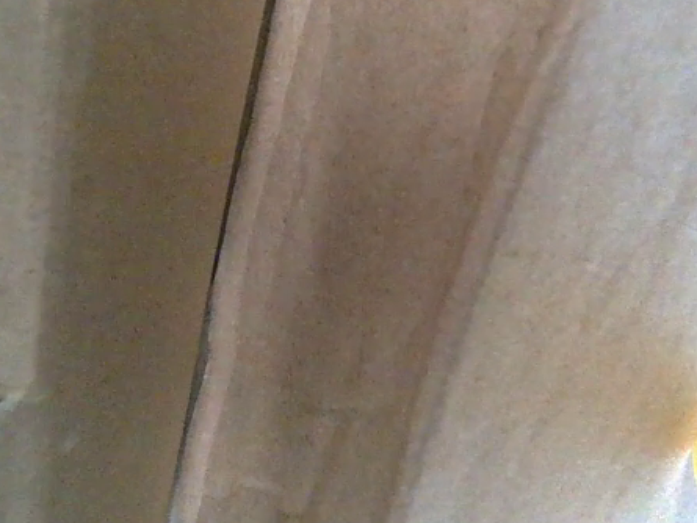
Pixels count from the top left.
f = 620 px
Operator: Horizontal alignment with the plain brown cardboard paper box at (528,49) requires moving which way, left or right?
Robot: right
